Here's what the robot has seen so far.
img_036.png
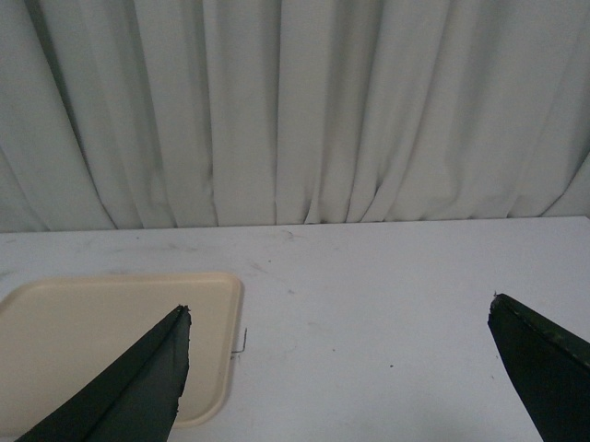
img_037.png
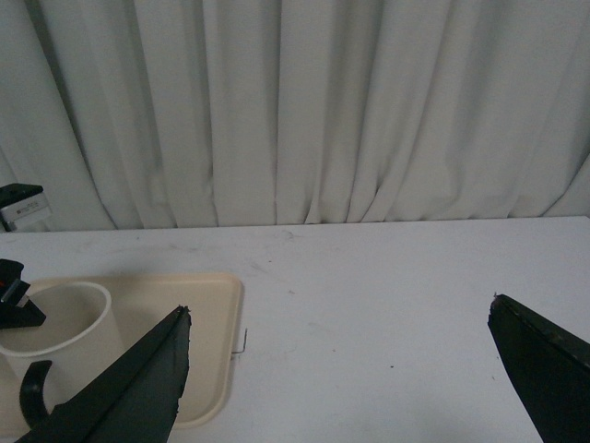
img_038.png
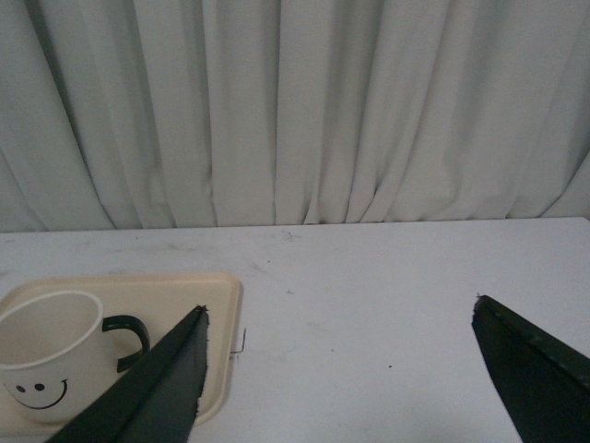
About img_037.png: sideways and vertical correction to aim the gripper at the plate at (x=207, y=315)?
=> 4.7 in to the left, then 10.2 in down
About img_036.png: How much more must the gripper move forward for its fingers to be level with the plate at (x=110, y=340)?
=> Approximately 8.9 in
